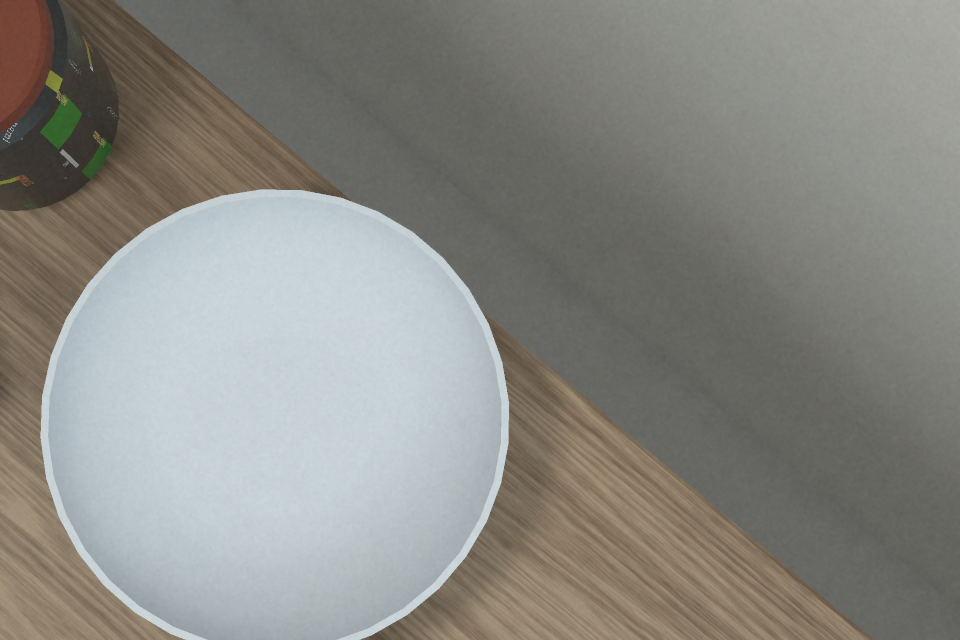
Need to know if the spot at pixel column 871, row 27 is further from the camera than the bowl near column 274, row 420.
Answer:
no
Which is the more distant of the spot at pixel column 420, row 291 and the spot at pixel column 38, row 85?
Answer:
spot at pixel column 420, row 291
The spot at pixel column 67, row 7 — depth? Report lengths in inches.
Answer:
29.4
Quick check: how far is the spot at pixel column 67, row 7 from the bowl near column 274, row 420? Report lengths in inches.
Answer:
8.0
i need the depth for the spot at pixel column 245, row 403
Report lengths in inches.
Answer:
28.6
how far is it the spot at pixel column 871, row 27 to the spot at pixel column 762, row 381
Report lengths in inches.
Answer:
28.2
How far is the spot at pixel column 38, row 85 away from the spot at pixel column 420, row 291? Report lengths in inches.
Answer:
7.1
